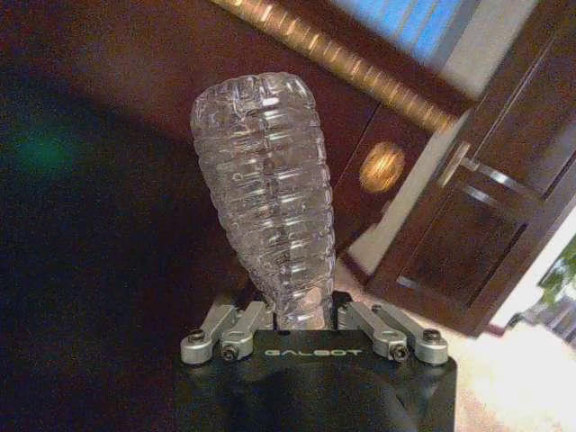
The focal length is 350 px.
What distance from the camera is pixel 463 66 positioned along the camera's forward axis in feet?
6.863

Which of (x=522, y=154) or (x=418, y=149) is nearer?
(x=418, y=149)

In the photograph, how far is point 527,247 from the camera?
6.823 ft

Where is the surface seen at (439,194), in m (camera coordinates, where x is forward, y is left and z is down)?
(1.946, -0.863, -0.131)

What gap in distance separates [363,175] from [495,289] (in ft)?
7.358

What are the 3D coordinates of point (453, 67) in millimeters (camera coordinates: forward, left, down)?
(2153, -1042, -928)

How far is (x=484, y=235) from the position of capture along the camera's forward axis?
2041 mm

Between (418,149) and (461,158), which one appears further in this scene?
(461,158)

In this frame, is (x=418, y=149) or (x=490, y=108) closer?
(x=418, y=149)

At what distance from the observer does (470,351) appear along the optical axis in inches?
80.91

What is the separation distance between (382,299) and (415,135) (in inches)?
74.84

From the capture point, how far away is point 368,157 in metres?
0.339

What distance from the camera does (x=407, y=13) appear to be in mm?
2602

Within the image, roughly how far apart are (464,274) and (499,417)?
0.801m

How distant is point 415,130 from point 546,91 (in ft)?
6.630

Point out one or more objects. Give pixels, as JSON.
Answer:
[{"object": "ribbed bottle", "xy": [266, 189]}]

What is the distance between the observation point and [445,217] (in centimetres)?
198.9

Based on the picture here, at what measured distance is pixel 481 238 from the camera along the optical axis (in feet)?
6.714
